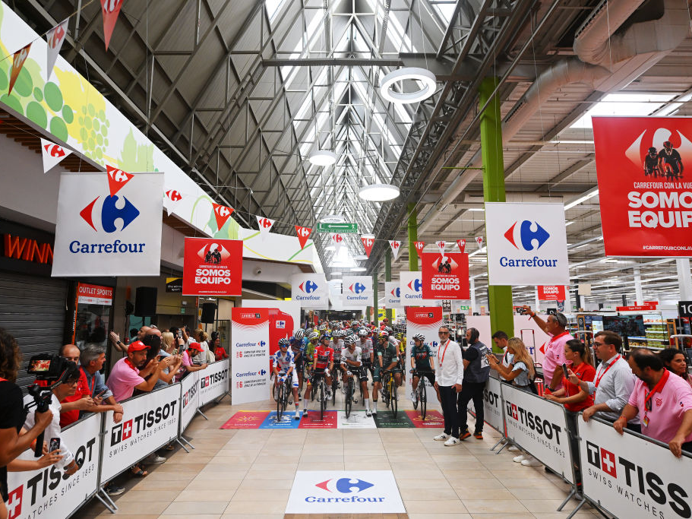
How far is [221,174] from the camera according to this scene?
15111 millimetres

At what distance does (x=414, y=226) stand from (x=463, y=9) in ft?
38.2

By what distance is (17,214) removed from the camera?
19.0ft

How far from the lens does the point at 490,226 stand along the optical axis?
6260 millimetres

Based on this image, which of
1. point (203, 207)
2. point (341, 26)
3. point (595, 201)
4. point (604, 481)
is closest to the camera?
point (604, 481)

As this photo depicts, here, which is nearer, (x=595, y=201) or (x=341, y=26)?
(x=341, y=26)

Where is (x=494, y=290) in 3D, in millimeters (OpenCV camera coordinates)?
(2914, 611, 8293)

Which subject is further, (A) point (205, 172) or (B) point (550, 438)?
(A) point (205, 172)

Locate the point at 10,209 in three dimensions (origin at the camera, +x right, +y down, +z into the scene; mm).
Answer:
(-4413, -660, 5464)

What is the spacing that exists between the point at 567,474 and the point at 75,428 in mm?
4742

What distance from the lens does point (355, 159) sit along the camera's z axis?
2368cm

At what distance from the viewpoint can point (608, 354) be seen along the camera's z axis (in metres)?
4.13

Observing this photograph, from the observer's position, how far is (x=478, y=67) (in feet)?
28.6

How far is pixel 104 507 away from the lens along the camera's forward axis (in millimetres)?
4272

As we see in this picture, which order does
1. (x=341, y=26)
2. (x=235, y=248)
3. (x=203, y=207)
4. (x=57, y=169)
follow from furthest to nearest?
(x=341, y=26) > (x=203, y=207) > (x=235, y=248) > (x=57, y=169)

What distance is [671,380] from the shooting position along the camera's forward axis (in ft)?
10.8

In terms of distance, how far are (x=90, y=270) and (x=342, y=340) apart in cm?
554

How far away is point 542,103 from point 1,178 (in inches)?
388

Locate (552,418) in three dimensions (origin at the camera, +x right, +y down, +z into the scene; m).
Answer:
(2.28, 1.75, 4.66)

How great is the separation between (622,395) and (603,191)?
74.3 inches

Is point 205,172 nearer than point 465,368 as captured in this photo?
No

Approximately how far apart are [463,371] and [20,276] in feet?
23.9

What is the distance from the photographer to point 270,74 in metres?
13.1
